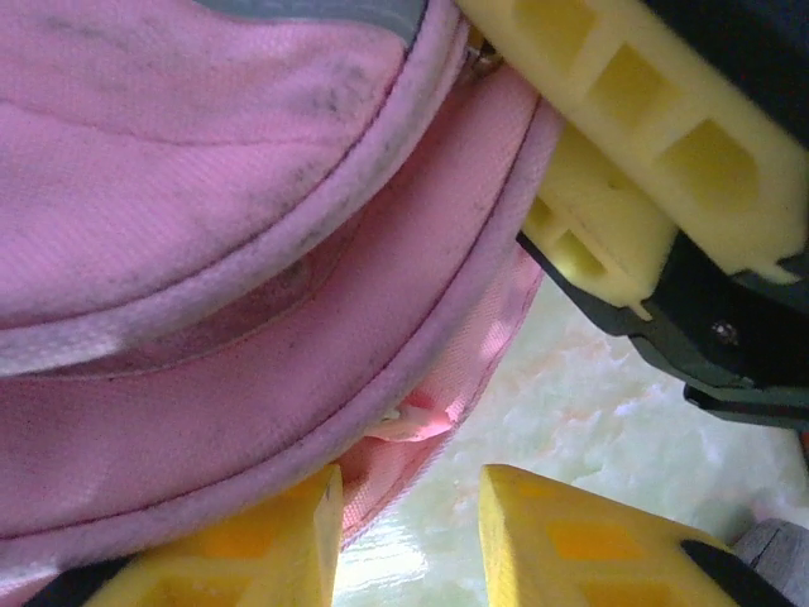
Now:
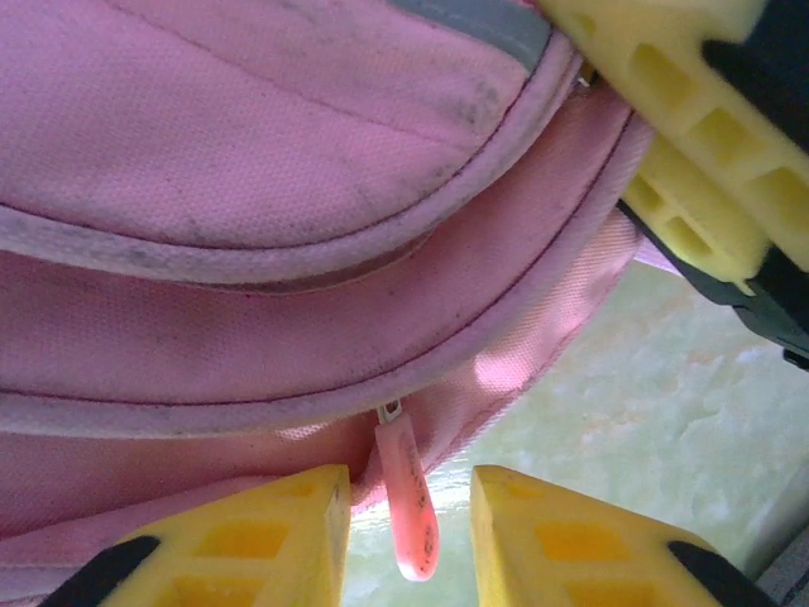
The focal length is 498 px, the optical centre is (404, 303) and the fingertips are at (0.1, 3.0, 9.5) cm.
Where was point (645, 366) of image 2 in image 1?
[518, 426]
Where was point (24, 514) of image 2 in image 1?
out of view
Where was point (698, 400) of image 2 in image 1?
[579, 457]
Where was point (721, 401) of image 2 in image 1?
[602, 457]
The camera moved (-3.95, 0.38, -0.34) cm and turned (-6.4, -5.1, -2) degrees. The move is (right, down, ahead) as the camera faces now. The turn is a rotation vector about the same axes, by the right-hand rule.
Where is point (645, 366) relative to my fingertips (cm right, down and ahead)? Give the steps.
Match in image 1: (518, 426)
Lens distortion: small
Corrected for the turn = (518, 426) rotated by (6.4, 5.1, 2) degrees = (559, 375)
Parallax in x = 559 − 645 = -86 px
Pixels from centre = 559 − 404 = 155 px
Depth = (focal length × move right − pixels from centre × move ahead) / parallax = (498 × (-3.95) − 155 × (-0.34)) / (-86) = (-1967.1 − (-52.7)) / (-86) = -1914.4 / (-86) = 22.3 cm
Right of the camera = (x − centre x) × depth / focal length = (645 − 404) × 22.3 / 498 = 10.8 cm
Down from the camera = (y − centre y) × depth / focal length = (366 − 303) × 22.3 / 498 = 2.8 cm
Offset = (right, down, depth) − fingertips = (10.8, 2.8, 22.3) − (0.1, 3.0, 9.5) = (10.7, -0.2, 12.8) cm
Is that point where the fingertips would close? no
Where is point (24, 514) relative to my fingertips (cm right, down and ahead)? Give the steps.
Match in image 1: out of view, so can't triangulate
Estimated depth ≈ 8.1 cm
Right of the camera = (x − centre x) × depth / focal length = (24 − 404) × 8.1 / 498 = -6.2 cm
Down from the camera = (y − centre y) × depth / focal length = (514 − 303) × 8.1 / 498 = 3.4 cm
Offset = (right, down, depth) − fingertips = (-6.2, 3.4, 8.1) − (0.1, 3.0, 9.5) = (-6.3, 0.4, -1.4) cm
Is that point where the fingertips would close? no
